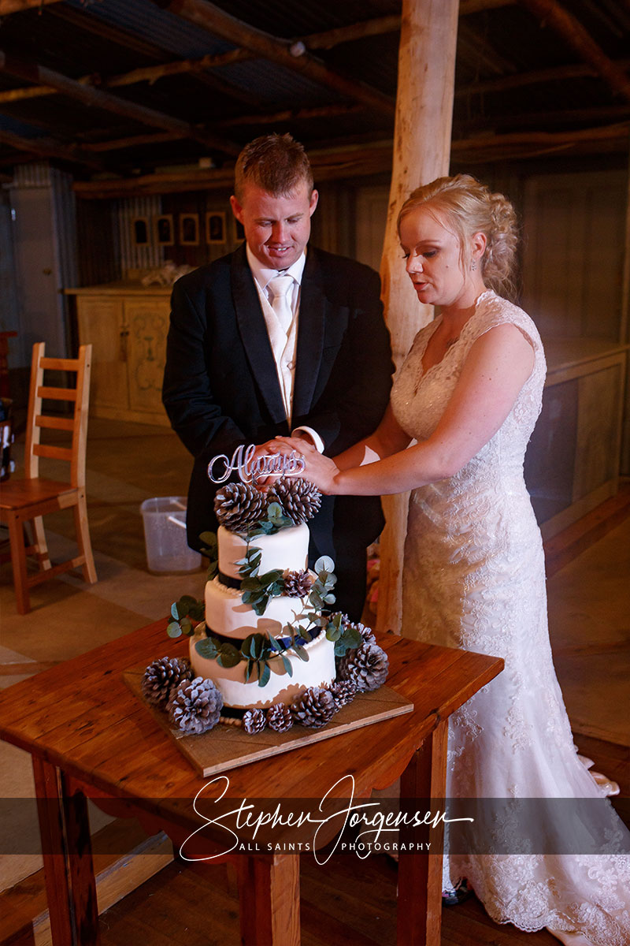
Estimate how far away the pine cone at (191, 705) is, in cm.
142.5
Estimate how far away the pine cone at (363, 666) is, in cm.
160.0
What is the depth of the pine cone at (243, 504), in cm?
146.8
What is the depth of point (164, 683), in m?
1.506
